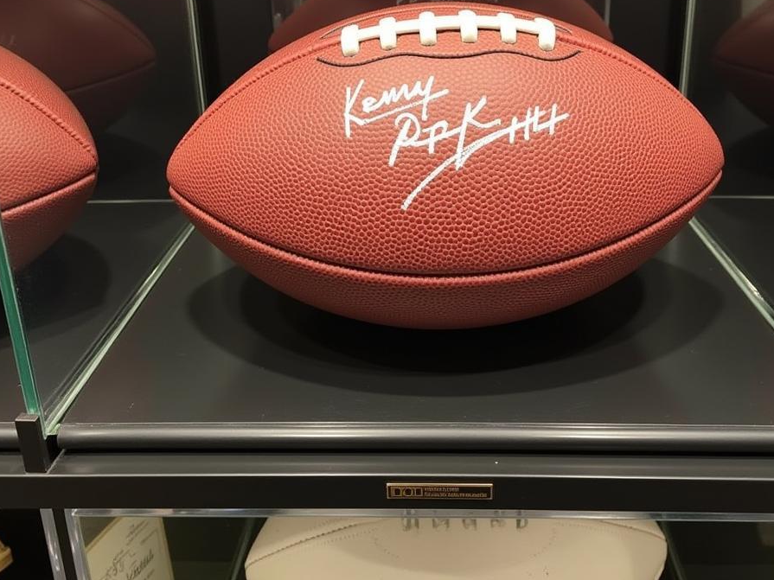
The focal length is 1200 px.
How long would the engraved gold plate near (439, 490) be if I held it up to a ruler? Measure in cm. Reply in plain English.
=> It measures roughly 5.7 cm.
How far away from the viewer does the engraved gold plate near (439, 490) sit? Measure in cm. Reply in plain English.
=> That's 64.3 cm.
